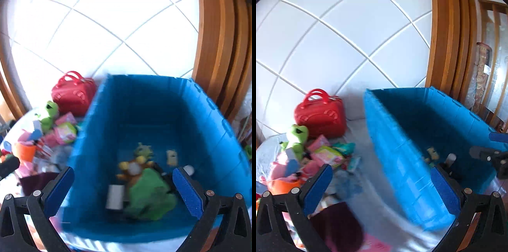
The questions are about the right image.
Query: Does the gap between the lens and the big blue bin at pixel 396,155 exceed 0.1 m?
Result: yes
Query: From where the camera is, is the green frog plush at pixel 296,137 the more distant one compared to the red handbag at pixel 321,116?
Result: no
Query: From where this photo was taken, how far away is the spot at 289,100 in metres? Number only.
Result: 0.619
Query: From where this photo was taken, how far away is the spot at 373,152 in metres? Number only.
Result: 0.623
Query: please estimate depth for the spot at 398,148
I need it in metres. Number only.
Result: 0.269
